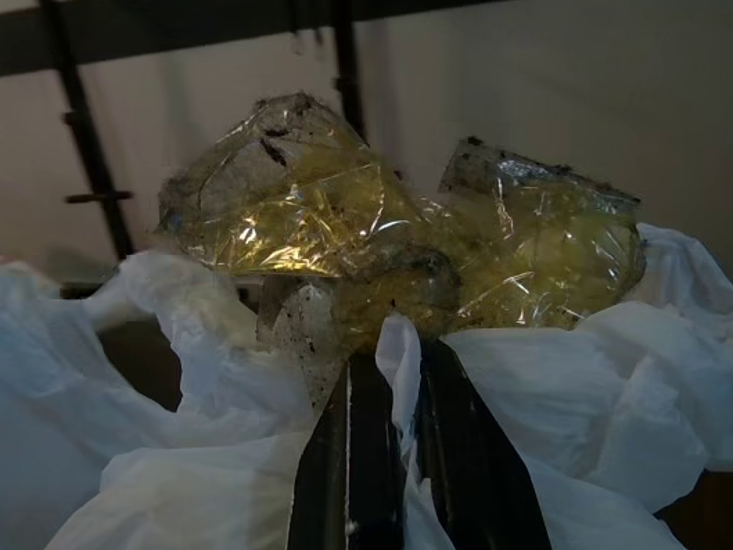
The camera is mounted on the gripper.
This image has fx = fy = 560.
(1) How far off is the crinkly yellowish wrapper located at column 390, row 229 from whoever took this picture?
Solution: 11.1cm
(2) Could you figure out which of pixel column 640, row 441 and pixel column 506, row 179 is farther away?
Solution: pixel column 506, row 179
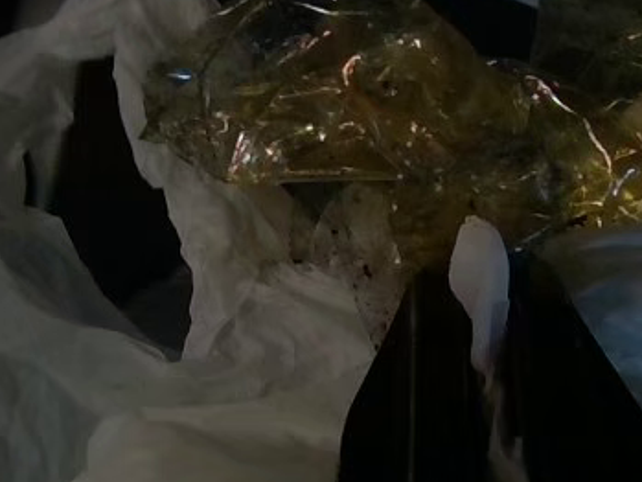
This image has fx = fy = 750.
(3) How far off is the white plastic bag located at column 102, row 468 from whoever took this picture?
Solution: 10.4cm
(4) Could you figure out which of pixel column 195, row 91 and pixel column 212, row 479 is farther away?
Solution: pixel column 195, row 91
